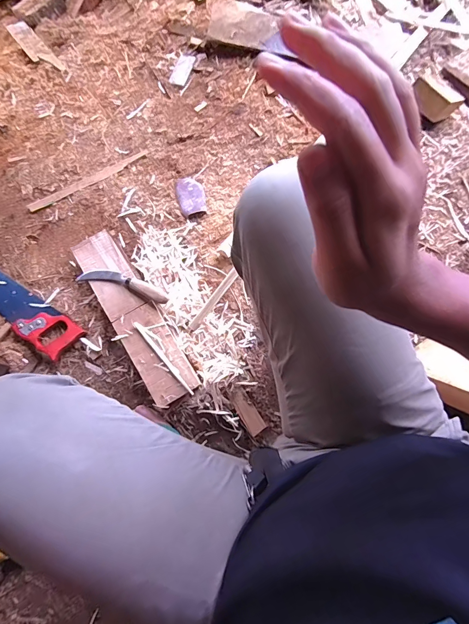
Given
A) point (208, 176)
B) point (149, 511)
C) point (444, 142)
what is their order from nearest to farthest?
point (149, 511) → point (208, 176) → point (444, 142)

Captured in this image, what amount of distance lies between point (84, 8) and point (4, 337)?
3.085 ft

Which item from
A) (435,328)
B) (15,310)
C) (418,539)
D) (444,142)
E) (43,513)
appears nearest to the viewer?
(418,539)

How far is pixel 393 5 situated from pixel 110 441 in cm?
146.5

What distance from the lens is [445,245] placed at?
2.739ft

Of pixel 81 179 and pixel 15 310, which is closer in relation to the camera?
pixel 15 310

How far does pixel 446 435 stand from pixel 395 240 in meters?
0.34

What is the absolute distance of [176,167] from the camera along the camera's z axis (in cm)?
86.4

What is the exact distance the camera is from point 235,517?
412 millimetres

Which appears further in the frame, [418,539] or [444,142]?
[444,142]

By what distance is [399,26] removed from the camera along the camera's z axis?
107.8 cm

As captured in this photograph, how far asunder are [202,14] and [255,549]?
119.1cm

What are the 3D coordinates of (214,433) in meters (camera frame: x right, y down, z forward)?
(-0.042, 0.257, 0.736)

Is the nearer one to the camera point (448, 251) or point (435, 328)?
point (435, 328)

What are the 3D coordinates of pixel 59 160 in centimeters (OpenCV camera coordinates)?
(-43.3, -37.7, 86.8)

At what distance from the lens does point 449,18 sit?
1.13 m

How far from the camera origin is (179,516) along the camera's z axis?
1.203 ft

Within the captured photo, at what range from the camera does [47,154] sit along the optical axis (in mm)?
869

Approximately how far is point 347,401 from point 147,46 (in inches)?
40.99

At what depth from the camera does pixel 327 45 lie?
15.6 centimetres

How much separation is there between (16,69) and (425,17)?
1210 millimetres

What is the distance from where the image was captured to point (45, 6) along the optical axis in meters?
0.94

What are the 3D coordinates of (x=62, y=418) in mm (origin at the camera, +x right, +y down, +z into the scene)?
(-170, 105, 347)
